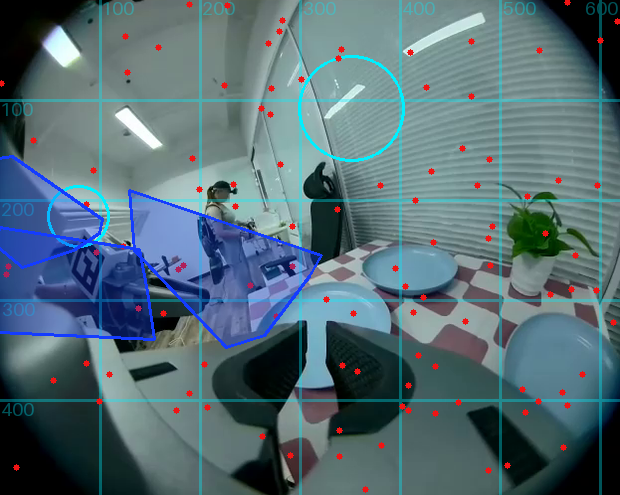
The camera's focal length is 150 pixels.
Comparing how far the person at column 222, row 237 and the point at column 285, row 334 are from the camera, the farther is the person at column 222, row 237.
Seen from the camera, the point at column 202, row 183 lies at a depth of 2.96 meters.
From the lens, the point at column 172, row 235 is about 2.85 meters away.
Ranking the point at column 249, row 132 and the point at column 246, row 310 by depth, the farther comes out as the point at column 249, row 132.
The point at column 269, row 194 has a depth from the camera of 2.51 meters.
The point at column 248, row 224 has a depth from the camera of 1.74 meters.
